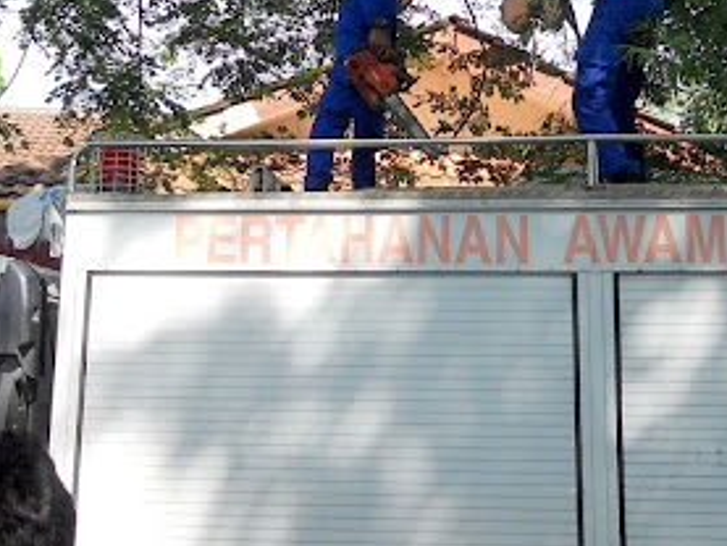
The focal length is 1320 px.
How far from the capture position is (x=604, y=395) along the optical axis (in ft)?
14.4

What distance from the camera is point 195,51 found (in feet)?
32.6

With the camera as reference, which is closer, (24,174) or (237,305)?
(237,305)

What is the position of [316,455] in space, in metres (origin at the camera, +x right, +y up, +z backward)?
(-0.16, -0.60, -4.46)

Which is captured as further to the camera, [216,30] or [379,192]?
[216,30]

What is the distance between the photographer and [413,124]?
7.01 meters

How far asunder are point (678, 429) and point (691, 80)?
284 centimetres

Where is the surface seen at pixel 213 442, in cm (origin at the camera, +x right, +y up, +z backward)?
(-50, -57, -451)

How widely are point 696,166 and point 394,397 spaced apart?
4428 mm

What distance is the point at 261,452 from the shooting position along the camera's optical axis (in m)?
4.48

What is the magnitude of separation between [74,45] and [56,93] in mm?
446

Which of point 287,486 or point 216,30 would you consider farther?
point 216,30

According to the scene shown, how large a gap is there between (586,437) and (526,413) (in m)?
0.21

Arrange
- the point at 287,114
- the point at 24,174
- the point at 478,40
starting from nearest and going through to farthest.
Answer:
the point at 478,40 → the point at 287,114 → the point at 24,174

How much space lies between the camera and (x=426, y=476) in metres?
4.40

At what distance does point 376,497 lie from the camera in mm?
4411

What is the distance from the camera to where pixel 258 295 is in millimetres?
4569

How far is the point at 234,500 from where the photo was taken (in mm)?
4468

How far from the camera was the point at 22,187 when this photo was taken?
51.2 ft

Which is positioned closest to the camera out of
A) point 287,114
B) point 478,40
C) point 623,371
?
point 623,371

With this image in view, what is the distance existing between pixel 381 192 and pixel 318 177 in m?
1.36

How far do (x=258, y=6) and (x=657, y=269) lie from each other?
603cm

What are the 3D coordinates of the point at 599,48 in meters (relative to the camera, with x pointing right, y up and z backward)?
(1.06, 1.01, -5.89)
